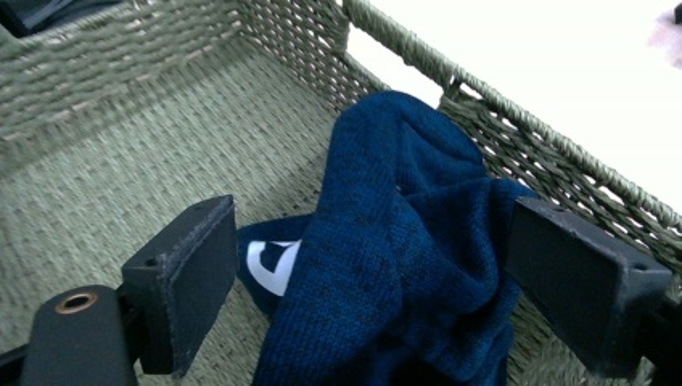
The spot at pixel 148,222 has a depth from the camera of ten inches.
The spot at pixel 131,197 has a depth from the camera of ten inches.
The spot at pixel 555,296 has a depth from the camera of three inches.
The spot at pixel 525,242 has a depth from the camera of three inches.
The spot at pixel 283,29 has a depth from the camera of eleven inches.
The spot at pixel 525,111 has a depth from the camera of seven inches.
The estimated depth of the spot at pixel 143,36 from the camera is eleven inches.
